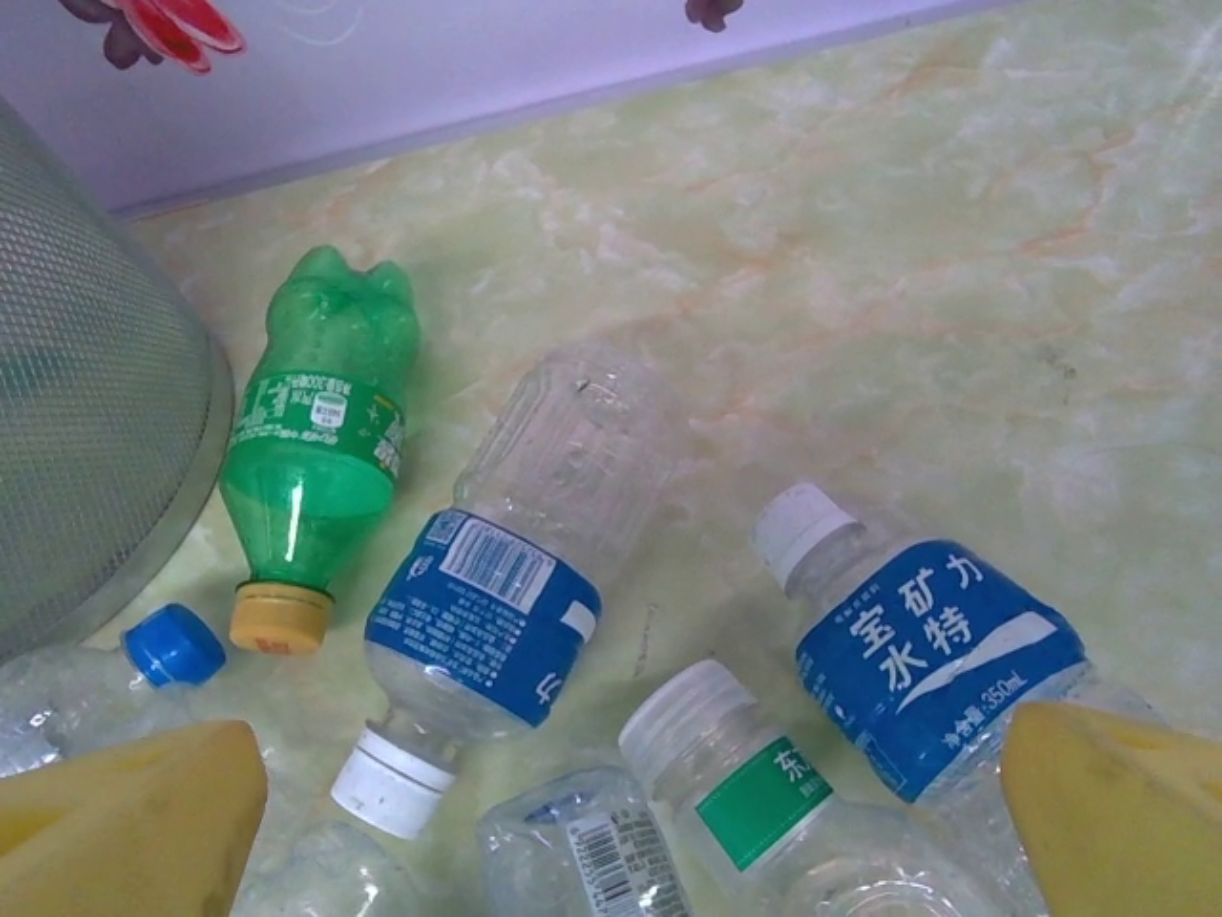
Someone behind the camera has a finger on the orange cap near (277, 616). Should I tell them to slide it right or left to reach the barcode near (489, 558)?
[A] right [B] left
[A] right
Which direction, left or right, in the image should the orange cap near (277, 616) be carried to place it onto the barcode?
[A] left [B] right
[B] right
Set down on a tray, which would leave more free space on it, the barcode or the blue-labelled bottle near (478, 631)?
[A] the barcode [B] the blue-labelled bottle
[A] the barcode
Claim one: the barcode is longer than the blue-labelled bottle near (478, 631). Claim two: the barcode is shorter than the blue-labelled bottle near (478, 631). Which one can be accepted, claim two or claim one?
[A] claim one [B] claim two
[B] claim two
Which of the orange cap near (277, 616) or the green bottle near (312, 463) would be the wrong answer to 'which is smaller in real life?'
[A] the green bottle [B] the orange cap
[A] the green bottle
